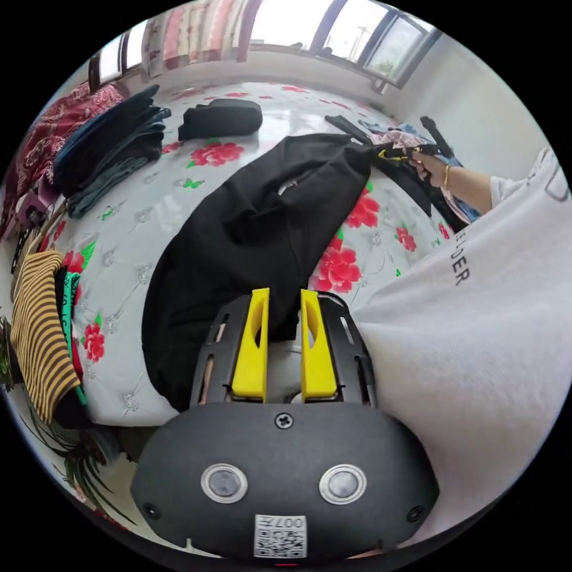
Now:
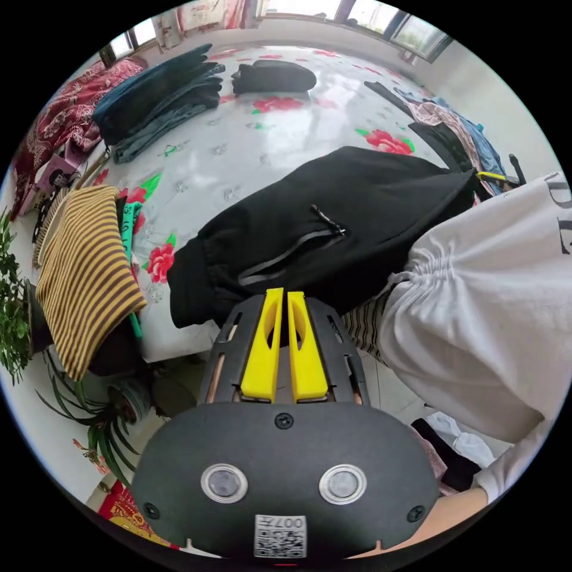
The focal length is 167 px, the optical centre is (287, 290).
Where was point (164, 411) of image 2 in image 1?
[133, 458]
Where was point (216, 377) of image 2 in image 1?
on the gripper
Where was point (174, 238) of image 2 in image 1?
[100, 318]
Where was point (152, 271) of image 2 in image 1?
[87, 347]
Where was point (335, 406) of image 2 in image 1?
on the gripper
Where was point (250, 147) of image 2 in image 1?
[171, 212]
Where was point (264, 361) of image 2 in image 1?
moved
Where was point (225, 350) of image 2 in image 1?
on the gripper
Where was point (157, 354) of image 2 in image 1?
[101, 420]
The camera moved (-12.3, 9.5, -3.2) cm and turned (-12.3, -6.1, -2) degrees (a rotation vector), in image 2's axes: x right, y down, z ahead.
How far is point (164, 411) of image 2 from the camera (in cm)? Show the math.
Same point in image 1: (133, 458)
Lens distortion: too large to triangulate
Estimated depth ≈ 59.8 cm
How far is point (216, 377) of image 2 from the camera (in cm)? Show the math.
Same point in image 1: it moves with the camera, so can't triangulate
Estimated depth ≈ 6.4 cm
